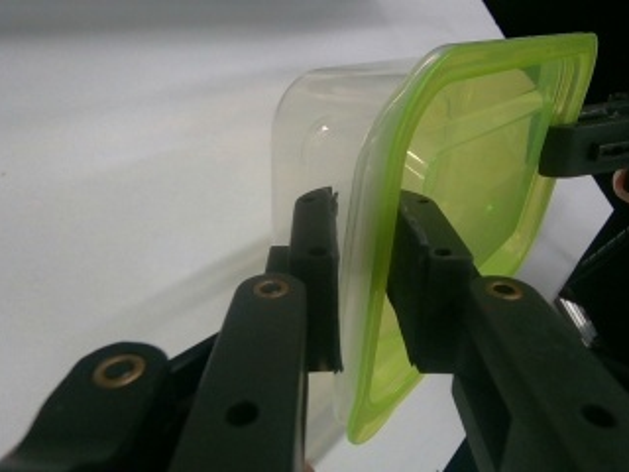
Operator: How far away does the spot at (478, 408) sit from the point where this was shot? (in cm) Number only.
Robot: 7
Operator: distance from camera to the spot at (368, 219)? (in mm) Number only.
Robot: 97
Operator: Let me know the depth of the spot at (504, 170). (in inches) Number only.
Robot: 8
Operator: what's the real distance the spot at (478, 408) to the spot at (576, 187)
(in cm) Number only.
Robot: 45
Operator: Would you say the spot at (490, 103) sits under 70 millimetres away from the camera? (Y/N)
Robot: N
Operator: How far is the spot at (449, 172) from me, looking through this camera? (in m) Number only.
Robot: 0.18
